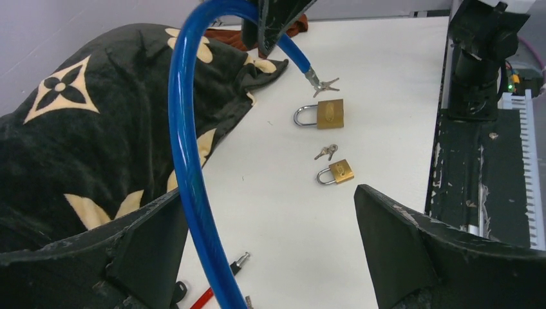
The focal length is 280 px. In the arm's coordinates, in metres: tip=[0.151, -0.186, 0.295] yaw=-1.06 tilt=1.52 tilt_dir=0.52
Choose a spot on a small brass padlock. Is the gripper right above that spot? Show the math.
Small brass padlock: pixel (340, 170)
Where the gripper would land: (338, 290)
Offset right in the picture ~ 0.029 m
Offset up in the picture ~ 0.183 m
Picture right, in the arm's axes = (cos(yaw), sin(yaw)) = (cos(-1.06), sin(-1.06)) = (0.489, -0.872)
Picture up, in the arm's axes = (-sin(yaw), cos(yaw)) = (0.872, 0.489)
Move = offset right * picture right + offset up * picture up = 0.029 * (0.489, -0.872) + 0.183 * (0.872, 0.489) = (0.174, 0.064) m
Goal = tip + move = (0.151, -0.186) + (0.174, 0.064) = (0.325, -0.122) m
Length of the move = sqrt(0.174**2 + 0.064**2) = 0.185 m
Lined up (within 0.02 m)? 0.185 >= 0.02, so no
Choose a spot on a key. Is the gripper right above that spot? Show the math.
Key: pixel (332, 148)
Where the gripper would land: (338, 290)
Offset right in the picture ~ 0.023 m (measured in the arm's xy plane; from this camera angle, the point appears left of the landing spot)
Offset up in the picture ~ 0.235 m
Picture right, in the arm's axes = (cos(yaw), sin(yaw)) = (cos(-1.06), sin(-1.06)) = (0.489, -0.872)
Picture up, in the arm's axes = (-sin(yaw), cos(yaw)) = (0.872, 0.489)
Move = offset right * picture right + offset up * picture up = 0.023 * (0.489, -0.872) + 0.235 * (0.872, 0.489) = (0.216, 0.095) m
Goal = tip + move = (0.151, -0.186) + (0.216, 0.095) = (0.367, -0.091) m
Length of the move = sqrt(0.216**2 + 0.095**2) = 0.236 m
Lined up (within 0.02 m)? 0.236 >= 0.02, so no
